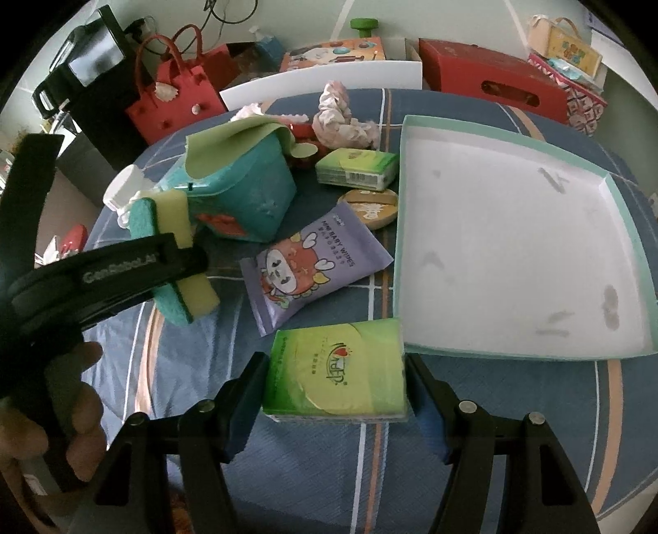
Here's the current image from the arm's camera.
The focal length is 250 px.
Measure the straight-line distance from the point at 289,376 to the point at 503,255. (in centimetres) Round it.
18 centimetres
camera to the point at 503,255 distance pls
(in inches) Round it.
7 inches
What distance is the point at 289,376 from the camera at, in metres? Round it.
0.10 metres
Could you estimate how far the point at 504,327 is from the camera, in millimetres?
151 millimetres
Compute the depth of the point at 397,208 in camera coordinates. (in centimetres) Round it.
19 centimetres
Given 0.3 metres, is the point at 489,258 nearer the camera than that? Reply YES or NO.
YES
